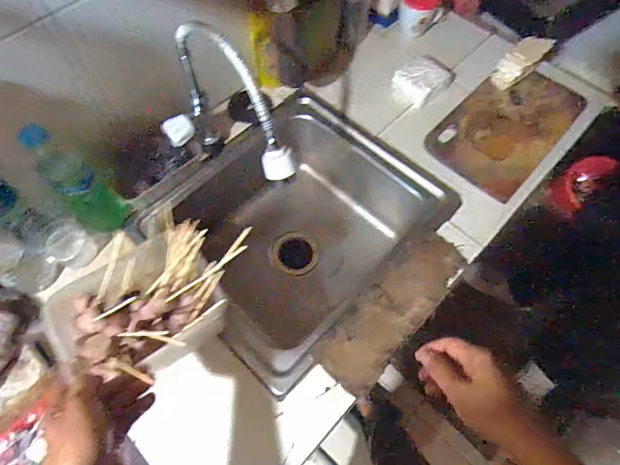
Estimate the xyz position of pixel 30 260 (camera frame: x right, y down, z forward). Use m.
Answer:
(-0.448, 0.045, 0.620)

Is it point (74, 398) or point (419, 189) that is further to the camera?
point (419, 189)

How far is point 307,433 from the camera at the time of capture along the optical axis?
0.547 metres

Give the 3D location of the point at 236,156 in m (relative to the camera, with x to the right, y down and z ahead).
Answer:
(-0.155, -0.160, 0.817)

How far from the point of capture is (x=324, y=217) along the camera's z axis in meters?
0.891

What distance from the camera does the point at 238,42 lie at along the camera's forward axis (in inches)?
29.38

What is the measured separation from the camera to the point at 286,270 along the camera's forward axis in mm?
843

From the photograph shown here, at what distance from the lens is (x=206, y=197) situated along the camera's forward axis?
0.773m

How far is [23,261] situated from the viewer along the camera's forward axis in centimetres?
61.2

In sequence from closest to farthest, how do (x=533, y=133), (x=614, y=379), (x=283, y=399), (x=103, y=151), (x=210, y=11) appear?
(x=283, y=399) → (x=103, y=151) → (x=210, y=11) → (x=533, y=133) → (x=614, y=379)

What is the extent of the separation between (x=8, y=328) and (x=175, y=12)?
557 mm

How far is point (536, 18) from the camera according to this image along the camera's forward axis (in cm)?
105.7

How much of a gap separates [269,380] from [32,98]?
51.5 cm

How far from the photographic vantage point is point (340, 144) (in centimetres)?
87.7

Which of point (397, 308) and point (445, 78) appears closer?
point (397, 308)

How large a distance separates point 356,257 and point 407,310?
0.816 ft

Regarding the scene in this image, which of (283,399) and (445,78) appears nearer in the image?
(283,399)

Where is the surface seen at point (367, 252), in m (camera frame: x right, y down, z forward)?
(0.127, 0.044, 0.858)

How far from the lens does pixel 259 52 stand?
77.0cm

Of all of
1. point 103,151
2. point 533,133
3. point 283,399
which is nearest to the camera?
point 283,399

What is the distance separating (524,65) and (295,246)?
1.966ft

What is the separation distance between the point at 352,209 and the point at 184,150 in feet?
1.278

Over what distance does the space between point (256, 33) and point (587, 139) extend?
0.835m
